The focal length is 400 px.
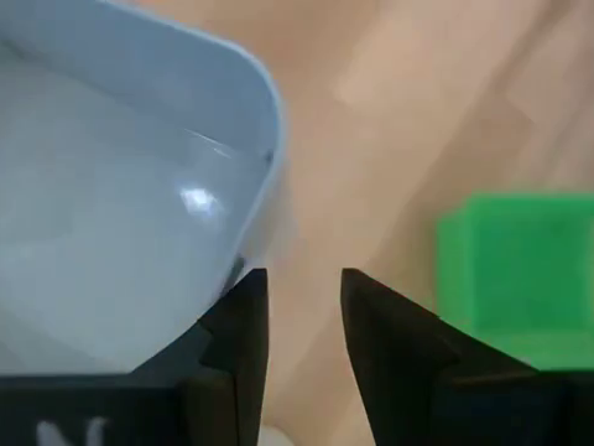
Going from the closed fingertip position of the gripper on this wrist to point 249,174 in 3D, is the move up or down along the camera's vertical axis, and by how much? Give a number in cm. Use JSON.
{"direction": "up", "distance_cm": 4.9}

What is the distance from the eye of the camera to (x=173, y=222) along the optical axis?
0.804ft

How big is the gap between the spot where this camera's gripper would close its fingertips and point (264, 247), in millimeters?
154

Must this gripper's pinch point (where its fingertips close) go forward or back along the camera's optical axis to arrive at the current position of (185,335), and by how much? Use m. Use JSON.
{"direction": "back", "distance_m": 0.044}

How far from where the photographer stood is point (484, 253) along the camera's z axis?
11.55 inches

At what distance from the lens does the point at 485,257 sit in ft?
0.96

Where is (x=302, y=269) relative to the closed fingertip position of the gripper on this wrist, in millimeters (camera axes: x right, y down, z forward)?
(0, 13, 157)

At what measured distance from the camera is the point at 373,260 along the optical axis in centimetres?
27.7

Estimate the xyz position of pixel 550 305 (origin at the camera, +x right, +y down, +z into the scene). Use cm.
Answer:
(18.6, 6.1, 30.2)

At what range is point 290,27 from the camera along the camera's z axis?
270 mm

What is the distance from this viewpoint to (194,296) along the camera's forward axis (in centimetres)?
24.5

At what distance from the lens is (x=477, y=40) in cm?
29.8

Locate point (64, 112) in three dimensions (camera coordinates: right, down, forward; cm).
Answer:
(-14.4, -6.9, 23.6)

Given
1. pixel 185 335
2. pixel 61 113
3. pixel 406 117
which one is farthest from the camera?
pixel 406 117

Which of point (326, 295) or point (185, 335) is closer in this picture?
point (185, 335)

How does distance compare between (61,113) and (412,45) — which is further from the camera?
(412,45)

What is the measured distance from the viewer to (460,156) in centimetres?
29.3

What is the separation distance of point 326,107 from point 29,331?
23.6 cm

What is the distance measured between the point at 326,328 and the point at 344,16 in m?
0.22

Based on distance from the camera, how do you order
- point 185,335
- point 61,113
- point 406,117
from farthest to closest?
point 406,117
point 61,113
point 185,335

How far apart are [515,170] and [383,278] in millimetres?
130

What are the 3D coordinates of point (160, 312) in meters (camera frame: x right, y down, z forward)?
(-0.085, 0.056, 0.241)

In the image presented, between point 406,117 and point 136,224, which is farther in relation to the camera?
point 406,117

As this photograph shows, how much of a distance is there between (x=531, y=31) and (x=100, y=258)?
0.35 metres

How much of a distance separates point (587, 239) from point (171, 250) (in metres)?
0.30

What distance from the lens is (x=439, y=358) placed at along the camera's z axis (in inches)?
2.44
